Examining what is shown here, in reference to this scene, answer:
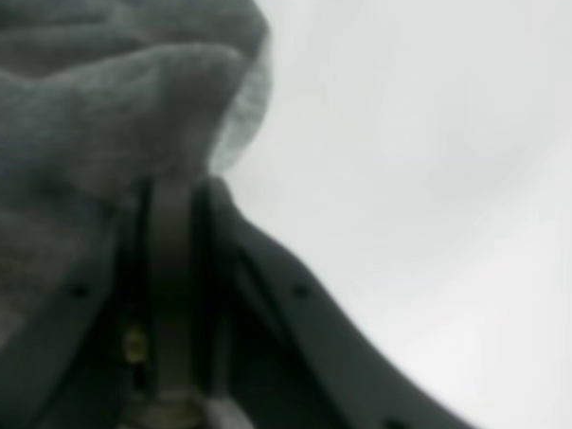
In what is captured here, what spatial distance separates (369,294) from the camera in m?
0.211

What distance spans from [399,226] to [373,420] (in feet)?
0.528

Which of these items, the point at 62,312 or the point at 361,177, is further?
the point at 361,177

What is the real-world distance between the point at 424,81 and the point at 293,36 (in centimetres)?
5.6

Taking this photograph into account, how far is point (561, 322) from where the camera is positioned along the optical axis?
0.237m

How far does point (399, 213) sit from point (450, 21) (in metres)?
0.080

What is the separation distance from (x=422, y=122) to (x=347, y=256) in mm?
62

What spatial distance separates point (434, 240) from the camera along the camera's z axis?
0.723ft

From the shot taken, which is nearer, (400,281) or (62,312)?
(62,312)

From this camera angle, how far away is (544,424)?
23.3cm

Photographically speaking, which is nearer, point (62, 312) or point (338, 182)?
point (62, 312)

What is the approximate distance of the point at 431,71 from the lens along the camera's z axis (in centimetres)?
22.3

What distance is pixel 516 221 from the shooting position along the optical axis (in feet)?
0.762

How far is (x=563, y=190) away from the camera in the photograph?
0.785 ft

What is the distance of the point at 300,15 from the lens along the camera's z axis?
206 mm

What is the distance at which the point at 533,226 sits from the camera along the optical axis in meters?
0.235

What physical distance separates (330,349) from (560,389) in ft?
0.667

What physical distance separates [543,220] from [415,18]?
3.85 inches

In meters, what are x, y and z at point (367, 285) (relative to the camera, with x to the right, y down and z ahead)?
(0.031, 0.028, 0.211)

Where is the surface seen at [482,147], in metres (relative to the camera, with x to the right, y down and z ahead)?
(0.077, -0.027, 0.229)

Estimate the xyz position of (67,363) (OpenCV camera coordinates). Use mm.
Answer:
(-28, 19, 63)
